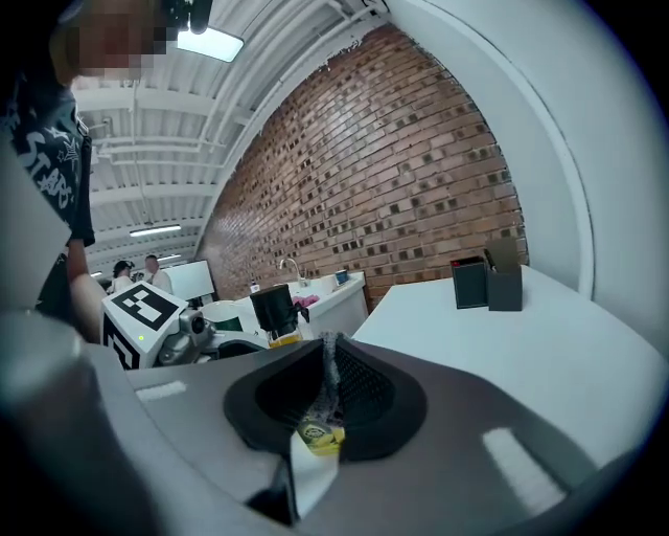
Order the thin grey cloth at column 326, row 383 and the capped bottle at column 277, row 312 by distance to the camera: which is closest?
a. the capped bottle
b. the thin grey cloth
b. the thin grey cloth

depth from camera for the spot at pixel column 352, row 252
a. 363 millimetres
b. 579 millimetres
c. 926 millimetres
c. 926 millimetres

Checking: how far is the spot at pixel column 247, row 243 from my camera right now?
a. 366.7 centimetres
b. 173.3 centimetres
b. 173.3 centimetres

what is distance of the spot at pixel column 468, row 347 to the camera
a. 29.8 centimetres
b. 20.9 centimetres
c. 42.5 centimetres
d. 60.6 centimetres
b. 20.9 centimetres

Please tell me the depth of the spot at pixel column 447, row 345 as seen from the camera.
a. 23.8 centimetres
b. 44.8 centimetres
a. 23.8 centimetres

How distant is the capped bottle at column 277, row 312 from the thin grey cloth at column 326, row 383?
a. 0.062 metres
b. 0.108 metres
a. 0.062 metres

